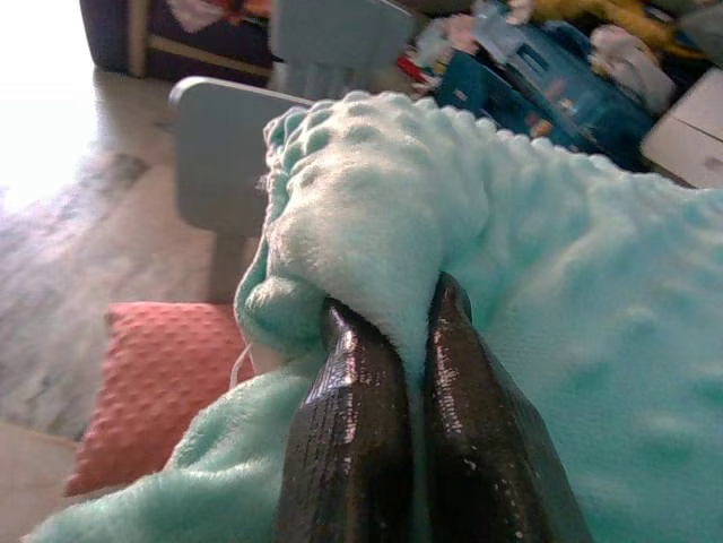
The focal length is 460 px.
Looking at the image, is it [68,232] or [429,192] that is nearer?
[429,192]

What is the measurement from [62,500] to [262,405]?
90.1cm

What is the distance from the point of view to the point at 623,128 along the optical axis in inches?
37.25

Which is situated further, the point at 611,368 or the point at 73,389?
the point at 73,389

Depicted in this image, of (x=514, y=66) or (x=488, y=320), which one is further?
(x=514, y=66)

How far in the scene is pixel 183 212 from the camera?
59.9 centimetres

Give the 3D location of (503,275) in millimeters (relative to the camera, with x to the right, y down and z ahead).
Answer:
(36, 1, 119)

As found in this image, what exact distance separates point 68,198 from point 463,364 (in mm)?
1402

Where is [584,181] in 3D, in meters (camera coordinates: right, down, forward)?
(0.073, -0.030, 0.152)

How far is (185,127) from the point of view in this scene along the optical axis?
543 mm

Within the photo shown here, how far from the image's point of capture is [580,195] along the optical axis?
0.145 meters

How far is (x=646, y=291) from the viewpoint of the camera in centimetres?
12.0

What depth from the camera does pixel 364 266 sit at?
3.14 inches

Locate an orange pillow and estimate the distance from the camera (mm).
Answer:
(153, 396), 539 mm

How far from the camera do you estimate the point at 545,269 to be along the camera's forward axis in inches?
4.78

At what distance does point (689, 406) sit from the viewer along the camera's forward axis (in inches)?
3.85

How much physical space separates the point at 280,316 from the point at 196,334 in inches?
22.06

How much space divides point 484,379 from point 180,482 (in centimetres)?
5.3
